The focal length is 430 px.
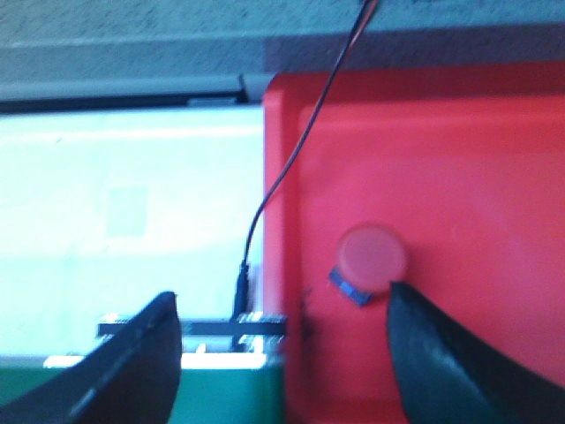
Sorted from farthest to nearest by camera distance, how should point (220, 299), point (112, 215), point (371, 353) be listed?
point (112, 215), point (220, 299), point (371, 353)

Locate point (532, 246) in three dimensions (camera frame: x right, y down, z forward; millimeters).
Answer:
(169, 29, 293)

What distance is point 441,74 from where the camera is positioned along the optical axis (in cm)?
30.1

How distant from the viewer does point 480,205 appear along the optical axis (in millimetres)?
305

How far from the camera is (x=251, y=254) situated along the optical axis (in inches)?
12.13

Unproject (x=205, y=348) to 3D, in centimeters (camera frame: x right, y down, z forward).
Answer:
(-4.0, 7.8, 23.2)

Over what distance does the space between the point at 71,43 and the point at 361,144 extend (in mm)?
204

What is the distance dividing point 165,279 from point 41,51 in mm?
167

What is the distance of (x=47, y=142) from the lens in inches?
13.95

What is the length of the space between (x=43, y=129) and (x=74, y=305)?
14.8 cm

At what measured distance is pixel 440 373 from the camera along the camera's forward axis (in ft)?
0.27

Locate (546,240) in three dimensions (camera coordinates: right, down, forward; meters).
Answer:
(0.178, 0.026, 0.294)

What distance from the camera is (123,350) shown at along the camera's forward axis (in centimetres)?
8.4

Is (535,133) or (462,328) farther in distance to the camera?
(535,133)

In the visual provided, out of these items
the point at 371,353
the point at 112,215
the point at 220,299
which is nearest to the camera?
the point at 371,353

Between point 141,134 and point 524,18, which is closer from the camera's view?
point 524,18

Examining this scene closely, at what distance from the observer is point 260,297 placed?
295 mm

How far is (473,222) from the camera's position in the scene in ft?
0.99

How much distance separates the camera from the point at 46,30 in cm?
26.8

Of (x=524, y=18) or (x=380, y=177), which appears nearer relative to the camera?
(x=524, y=18)

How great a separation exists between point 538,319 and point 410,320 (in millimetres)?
232

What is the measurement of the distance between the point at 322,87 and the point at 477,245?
0.15 meters
